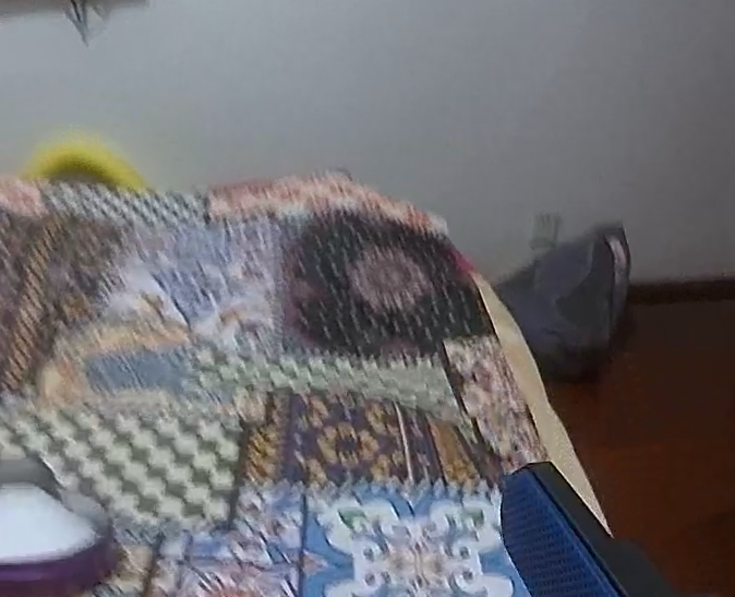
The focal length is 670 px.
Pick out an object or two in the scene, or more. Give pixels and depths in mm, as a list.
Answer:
- box [25, 540]: 324 mm

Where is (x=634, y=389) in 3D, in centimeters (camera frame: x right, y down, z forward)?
(70.5, 23.2, 165.6)

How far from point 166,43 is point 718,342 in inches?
69.27

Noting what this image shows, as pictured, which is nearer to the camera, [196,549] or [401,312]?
[196,549]

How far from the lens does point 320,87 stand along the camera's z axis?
154.9 centimetres

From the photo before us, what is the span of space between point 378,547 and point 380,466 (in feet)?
0.252

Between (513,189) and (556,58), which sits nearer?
(556,58)

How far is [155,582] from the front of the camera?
0.337 m

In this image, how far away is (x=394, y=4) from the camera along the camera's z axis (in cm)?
149.6

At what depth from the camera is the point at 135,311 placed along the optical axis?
0.711 metres

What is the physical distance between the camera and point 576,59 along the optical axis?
5.389ft

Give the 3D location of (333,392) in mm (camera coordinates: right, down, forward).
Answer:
(-26, 74, 531)

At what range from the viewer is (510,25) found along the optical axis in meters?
1.572

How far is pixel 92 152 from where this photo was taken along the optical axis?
1485 mm

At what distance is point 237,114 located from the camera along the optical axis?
5.043ft

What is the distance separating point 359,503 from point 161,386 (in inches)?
9.62

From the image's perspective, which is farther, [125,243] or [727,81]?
[727,81]

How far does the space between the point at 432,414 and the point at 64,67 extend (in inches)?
51.19
